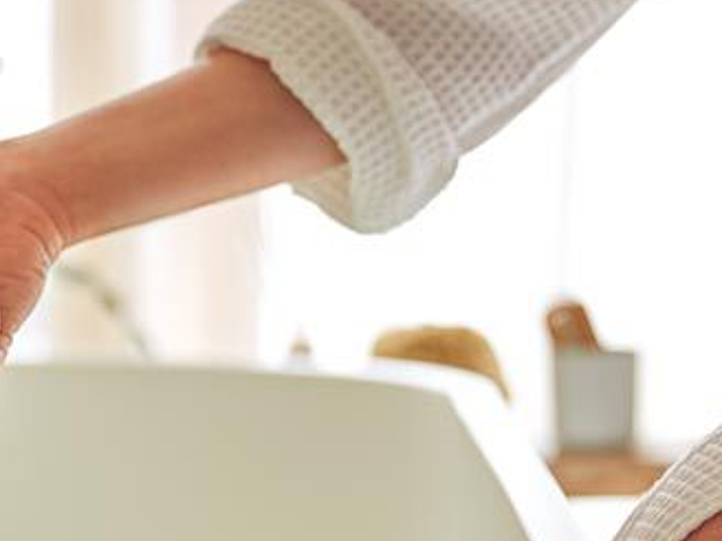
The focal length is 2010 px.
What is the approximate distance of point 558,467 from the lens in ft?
7.07

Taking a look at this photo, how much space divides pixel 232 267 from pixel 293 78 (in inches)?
62.2

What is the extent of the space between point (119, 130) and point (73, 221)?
0.18 ft

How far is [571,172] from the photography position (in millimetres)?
2627

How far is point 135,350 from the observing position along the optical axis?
8.72 ft

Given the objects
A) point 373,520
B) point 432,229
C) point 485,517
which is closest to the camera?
point 485,517

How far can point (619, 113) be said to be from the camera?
2651 millimetres

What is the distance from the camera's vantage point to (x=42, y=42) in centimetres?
273

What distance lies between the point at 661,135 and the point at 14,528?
142 cm

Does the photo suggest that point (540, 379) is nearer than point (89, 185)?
No

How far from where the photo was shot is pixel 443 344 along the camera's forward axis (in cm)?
190

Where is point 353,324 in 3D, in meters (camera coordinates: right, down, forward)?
(-0.01, 0.07, 2.61)

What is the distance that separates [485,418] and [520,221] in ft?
4.94

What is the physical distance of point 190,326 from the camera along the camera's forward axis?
267 cm

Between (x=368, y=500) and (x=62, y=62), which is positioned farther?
(x=62, y=62)

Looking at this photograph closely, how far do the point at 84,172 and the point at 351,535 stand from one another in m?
0.40

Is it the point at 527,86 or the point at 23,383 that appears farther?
the point at 23,383

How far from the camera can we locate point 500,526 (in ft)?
2.99

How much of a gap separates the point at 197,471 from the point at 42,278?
0.38 metres

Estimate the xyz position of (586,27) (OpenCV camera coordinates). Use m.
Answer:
(0.13, -0.14, 1.16)

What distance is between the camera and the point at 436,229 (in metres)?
2.62

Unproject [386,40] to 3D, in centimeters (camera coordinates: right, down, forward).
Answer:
(1, -13, 110)

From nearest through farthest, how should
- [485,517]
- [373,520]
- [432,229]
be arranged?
[485,517] → [373,520] → [432,229]
